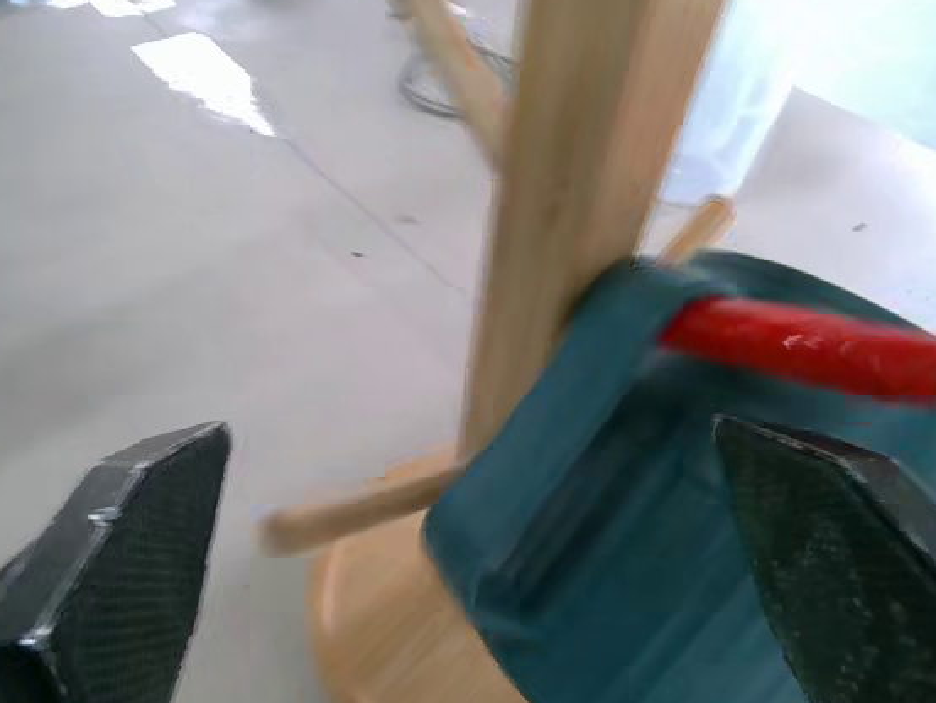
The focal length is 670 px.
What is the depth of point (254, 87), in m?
0.50
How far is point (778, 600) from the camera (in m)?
0.08
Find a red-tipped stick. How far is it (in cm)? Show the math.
Pixel: (801, 342)
Endpoints: (803, 381), (816, 314)
Size in pixels = √((816 - 803)² + (381 - 314)²) = 68 px
True size ≈ 1.0 cm
Depth = focal length · true size / size in pixels = 670 · 1.0 / 68 = 9.9 cm
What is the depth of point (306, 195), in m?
0.42
